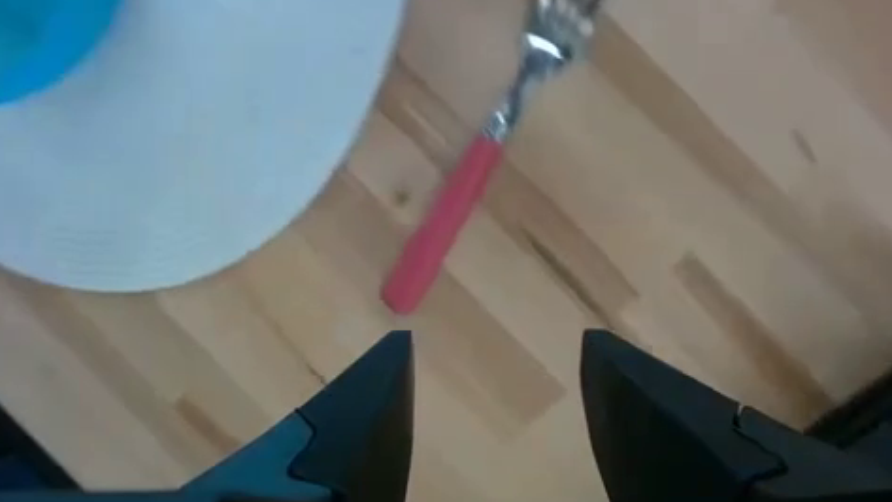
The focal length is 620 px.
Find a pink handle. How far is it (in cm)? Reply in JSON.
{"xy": [415, 270], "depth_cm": 29.2}
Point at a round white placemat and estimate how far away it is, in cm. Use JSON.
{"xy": [114, 184], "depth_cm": 32.5}
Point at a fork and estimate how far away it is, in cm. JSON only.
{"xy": [566, 4], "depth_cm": 25.7}
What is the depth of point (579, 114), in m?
0.27
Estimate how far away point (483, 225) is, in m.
0.29
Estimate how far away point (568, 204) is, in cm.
27.5
